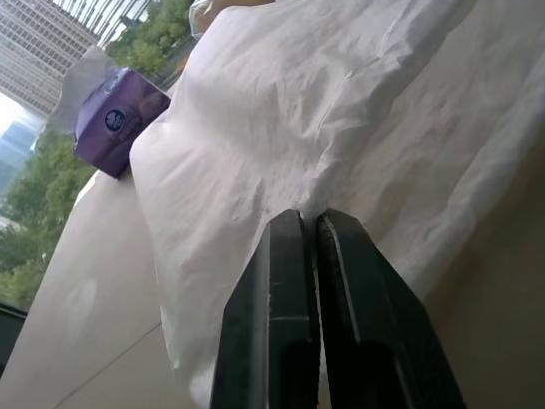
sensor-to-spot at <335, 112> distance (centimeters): 9.6
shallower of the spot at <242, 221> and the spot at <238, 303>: spot at <238, 303>
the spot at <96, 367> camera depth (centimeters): 26.4
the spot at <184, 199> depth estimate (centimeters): 17.9
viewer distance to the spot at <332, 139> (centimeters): 9.3
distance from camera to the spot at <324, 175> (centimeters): 9.0
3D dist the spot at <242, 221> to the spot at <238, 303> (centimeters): 7.5
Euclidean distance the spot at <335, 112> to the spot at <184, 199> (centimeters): 10.2
